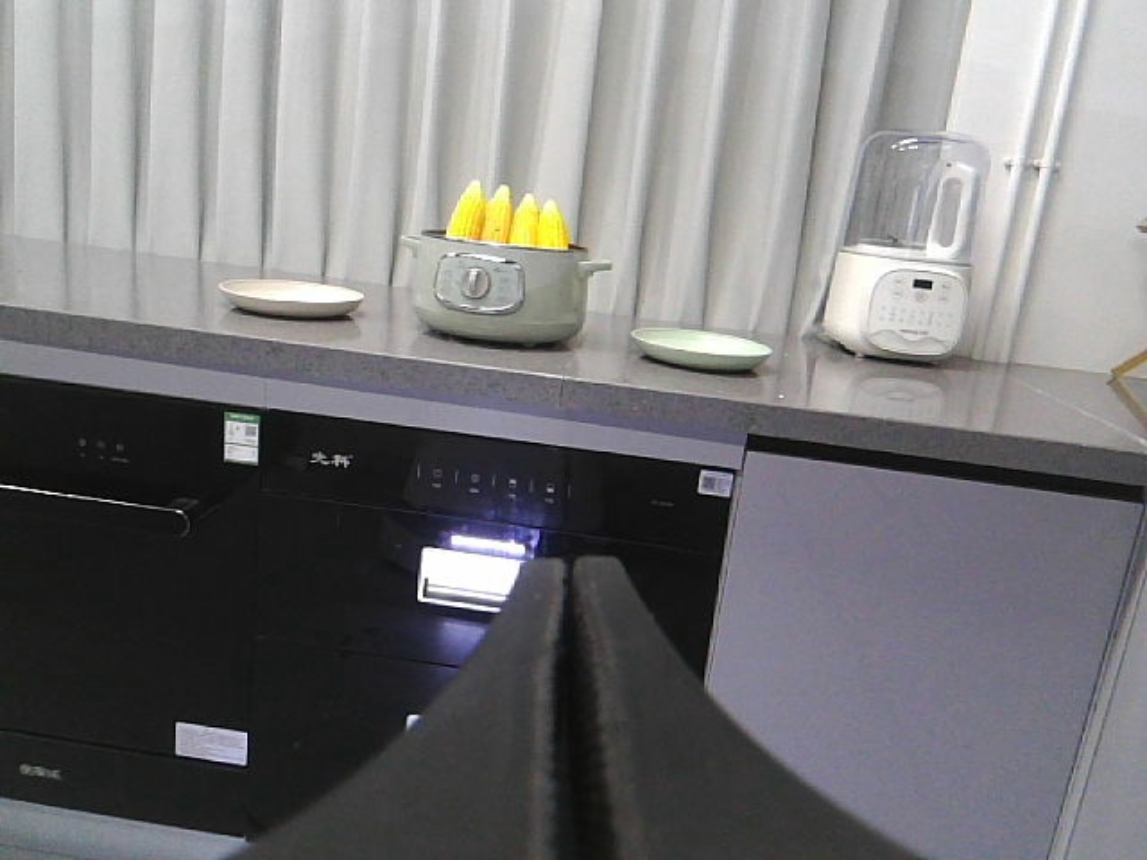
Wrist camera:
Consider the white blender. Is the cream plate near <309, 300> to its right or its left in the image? left
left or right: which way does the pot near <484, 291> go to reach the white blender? right
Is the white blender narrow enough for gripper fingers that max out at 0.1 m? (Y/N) N
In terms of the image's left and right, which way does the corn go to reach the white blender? right
